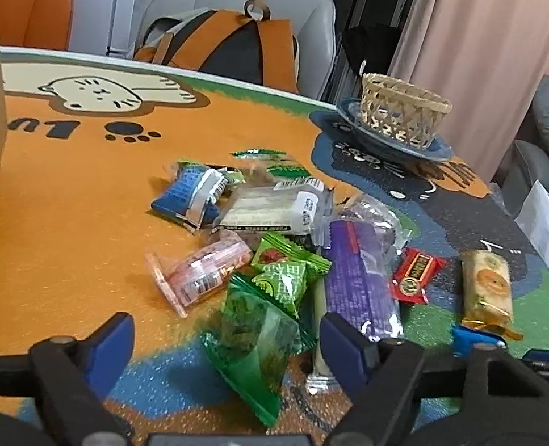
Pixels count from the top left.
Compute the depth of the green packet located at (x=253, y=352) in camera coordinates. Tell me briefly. About 0.17 m from the camera.
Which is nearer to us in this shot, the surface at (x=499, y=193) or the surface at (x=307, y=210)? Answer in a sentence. That would be the surface at (x=307, y=210).
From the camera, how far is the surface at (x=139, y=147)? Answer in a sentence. It's about 0.34 m away.
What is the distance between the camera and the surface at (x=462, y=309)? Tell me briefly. Maybe 0.29 m.
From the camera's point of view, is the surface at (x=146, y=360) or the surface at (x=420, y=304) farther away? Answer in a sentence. The surface at (x=420, y=304) is further.
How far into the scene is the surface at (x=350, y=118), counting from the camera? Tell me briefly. 0.47 m.
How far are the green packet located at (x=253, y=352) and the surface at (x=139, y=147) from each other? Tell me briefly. Approximately 0.24 m.
